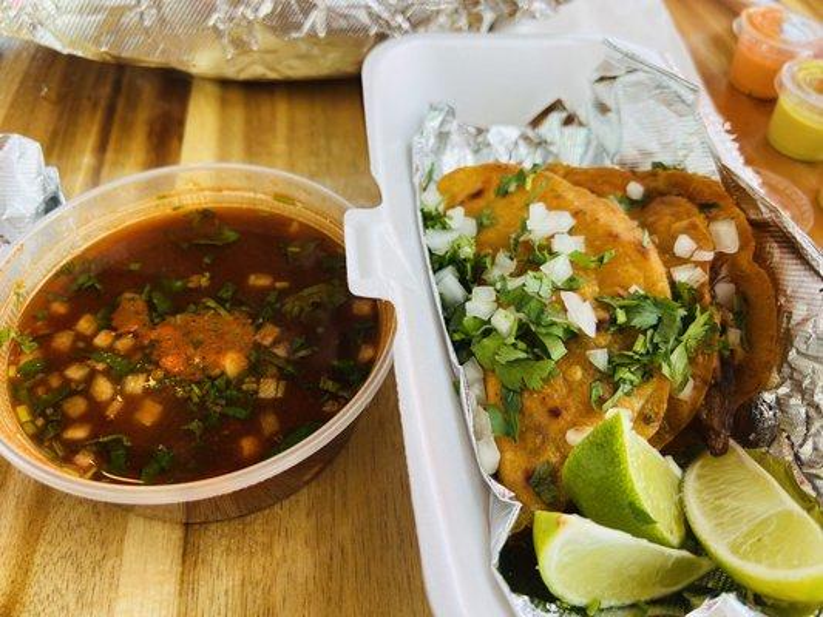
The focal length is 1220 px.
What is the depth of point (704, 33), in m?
0.642
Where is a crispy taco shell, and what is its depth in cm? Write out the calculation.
Position in the image: (575, 364)
Edges: (550, 173), (562, 500)
Span in pixels = sqrt((562 - 550)**2 + (500 - 173)**2) = 327 px
True span ~ 11.1 cm
Distance = focal length * true span / span in pixels = 1220 * 11.1 / 327 = 41.4 cm
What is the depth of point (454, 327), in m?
0.417
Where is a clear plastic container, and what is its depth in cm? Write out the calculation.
Position in the image: (799, 111)
Edges: (797, 159), (802, 59)
Span in pixels = sqrt((802 - 797)**2 + (159 - 59)**2) = 100 px
True span ~ 4.7 cm
Distance = focal length * true span / span in pixels = 1220 * 4.7 / 100 = 57.3 cm
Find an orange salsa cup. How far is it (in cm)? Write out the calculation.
Position in the image: (769, 47)
Edges: (735, 87), (795, 14)
Span in pixels = sqrt((795 - 735)**2 + (87 - 14)**2) = 94 px
True span ~ 4.6 cm
Distance = focal length * true span / span in pixels = 1220 * 4.6 / 94 = 59.7 cm
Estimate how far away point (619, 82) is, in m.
0.489
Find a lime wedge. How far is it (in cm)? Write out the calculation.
Position in the image: (607, 563)
Edges: (535, 548), (707, 571)
Span in pixels = sqrt((707 - 535)**2 + (571 - 548)**2) = 174 px
True span ~ 5.2 cm
Distance = focal length * true span / span in pixels = 1220 * 5.2 / 174 = 36.5 cm
